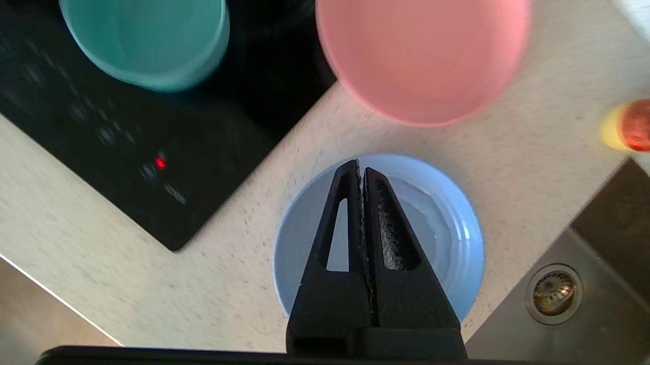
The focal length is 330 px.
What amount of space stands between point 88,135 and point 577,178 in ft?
1.549

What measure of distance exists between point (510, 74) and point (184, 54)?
296 mm

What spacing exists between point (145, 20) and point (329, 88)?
173mm

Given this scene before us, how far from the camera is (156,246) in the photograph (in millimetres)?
309

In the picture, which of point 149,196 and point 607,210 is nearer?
point 149,196

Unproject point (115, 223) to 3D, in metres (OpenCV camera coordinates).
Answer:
(-0.196, 0.035, 0.304)

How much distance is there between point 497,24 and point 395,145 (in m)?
0.146

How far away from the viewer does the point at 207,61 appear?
257mm

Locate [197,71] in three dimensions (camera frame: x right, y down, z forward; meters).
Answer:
(-0.100, -0.089, 0.255)

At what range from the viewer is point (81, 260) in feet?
0.995

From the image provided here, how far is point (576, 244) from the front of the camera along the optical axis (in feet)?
1.942

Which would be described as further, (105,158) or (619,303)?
(619,303)

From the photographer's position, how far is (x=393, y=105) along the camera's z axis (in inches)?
11.64

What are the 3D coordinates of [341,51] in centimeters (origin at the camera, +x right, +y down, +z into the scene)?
(1.3, -11.6, 28.4)

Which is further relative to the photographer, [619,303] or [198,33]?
[619,303]

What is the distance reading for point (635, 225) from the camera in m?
0.469

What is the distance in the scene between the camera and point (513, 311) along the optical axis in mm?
581

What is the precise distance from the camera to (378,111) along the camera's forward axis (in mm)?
293

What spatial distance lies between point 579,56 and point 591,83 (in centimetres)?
3.0

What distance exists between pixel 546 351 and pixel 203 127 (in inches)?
27.18

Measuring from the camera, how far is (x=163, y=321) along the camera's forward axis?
12.36 inches

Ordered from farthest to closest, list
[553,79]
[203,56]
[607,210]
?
[607,210]
[553,79]
[203,56]

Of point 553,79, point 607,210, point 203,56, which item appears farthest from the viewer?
point 607,210
